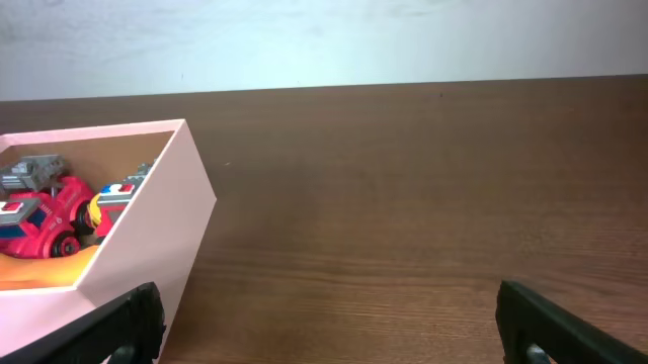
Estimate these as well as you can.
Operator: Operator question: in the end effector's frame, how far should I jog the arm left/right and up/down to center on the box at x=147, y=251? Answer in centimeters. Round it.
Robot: Left by 12 centimeters and down by 7 centimeters
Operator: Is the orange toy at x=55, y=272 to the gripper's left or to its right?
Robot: Left
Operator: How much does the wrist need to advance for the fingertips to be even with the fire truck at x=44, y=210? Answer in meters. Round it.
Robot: Approximately 0.17 meters
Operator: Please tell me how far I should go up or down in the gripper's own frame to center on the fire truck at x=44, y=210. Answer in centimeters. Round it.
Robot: Down by 7 centimeters
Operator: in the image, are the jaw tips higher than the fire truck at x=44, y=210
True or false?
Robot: False
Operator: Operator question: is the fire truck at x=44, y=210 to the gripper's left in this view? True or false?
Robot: True
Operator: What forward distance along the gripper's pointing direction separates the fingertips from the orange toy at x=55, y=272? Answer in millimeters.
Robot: Approximately 117 millimeters
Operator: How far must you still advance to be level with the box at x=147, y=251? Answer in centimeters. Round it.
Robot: Approximately 12 centimeters
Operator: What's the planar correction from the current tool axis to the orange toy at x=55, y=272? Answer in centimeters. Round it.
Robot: Left by 20 centimeters and down by 9 centimeters
